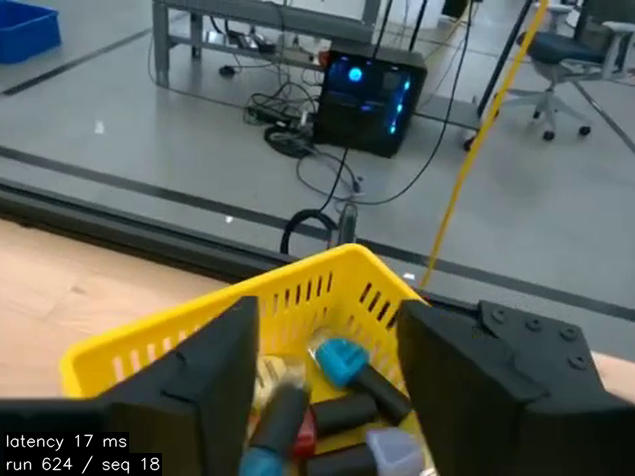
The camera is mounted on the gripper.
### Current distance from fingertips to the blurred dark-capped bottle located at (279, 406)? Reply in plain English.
About 3.7 inches.

